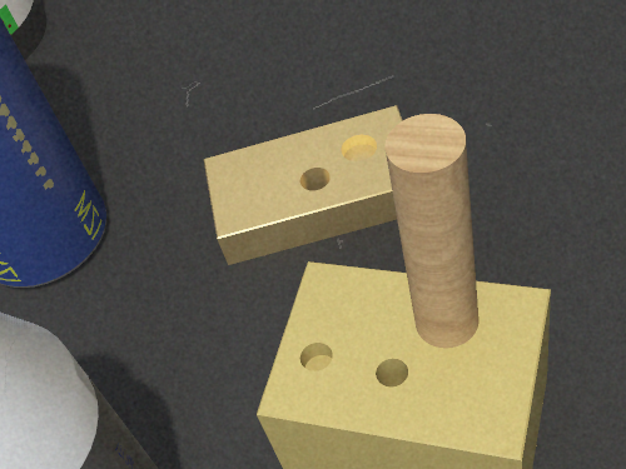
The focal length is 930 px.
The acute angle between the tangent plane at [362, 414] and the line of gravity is 90 deg.
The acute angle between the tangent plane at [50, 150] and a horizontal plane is 90 deg.
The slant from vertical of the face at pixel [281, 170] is 90 deg.
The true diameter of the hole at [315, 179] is 1.1 centimeters.
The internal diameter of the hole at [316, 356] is 0.9 centimeters.
